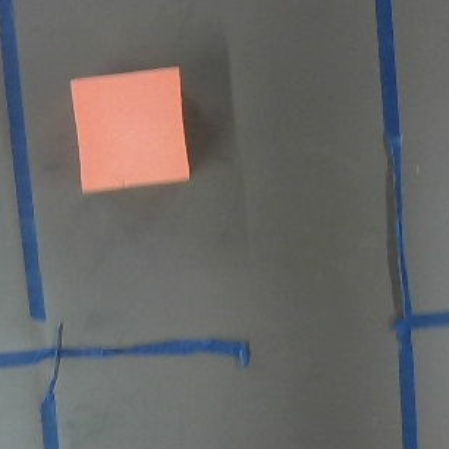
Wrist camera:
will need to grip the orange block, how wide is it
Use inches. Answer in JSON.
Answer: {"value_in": 2}
